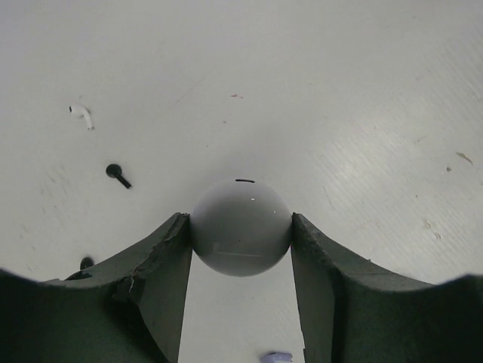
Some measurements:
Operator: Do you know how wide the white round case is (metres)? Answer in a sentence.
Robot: The width of the white round case is 0.046 m.
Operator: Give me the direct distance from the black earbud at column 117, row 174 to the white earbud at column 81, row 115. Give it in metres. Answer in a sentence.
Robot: The vector from the black earbud at column 117, row 174 to the white earbud at column 81, row 115 has a length of 0.080 m.
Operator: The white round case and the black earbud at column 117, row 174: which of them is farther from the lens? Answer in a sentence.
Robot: Between the white round case and the black earbud at column 117, row 174, the one lying at greater depth is the black earbud.
